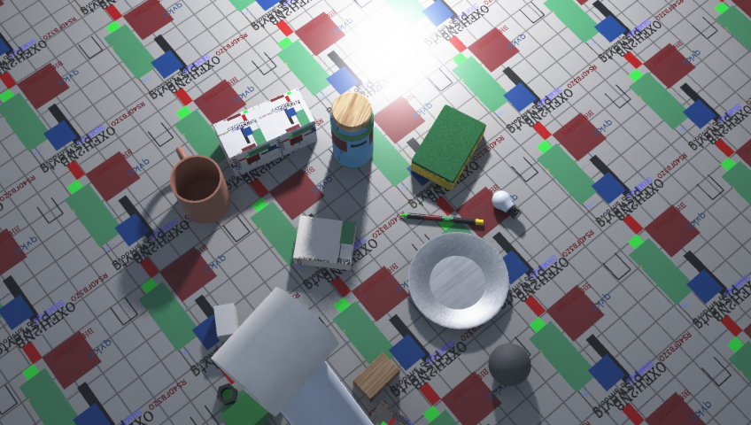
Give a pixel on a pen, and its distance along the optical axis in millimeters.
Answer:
[443,219], 1329 millimeters

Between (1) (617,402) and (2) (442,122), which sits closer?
(1) (617,402)

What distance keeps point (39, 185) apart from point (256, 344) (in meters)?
0.84

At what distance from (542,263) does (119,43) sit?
760 mm

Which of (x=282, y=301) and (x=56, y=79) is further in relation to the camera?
(x=56, y=79)

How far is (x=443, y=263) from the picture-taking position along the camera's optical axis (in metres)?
1.31

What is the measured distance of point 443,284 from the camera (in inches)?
51.09

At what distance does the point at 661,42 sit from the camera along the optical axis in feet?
4.75

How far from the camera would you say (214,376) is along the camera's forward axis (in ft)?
4.11

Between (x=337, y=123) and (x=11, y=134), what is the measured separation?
53.4cm

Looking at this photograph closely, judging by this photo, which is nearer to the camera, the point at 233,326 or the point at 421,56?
the point at 233,326

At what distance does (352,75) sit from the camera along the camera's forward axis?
1.42 meters

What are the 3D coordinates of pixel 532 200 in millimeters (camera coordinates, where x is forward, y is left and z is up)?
(1349, -239, 18)

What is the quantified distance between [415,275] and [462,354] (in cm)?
13.1

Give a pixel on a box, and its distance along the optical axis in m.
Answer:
(266, 132), 1.310 m

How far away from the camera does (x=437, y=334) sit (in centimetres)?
127.6

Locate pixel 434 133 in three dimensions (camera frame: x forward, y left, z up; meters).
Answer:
(1.349, -0.090, 0.120)

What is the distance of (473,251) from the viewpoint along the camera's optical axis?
1310 millimetres

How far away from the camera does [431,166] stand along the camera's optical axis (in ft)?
4.36
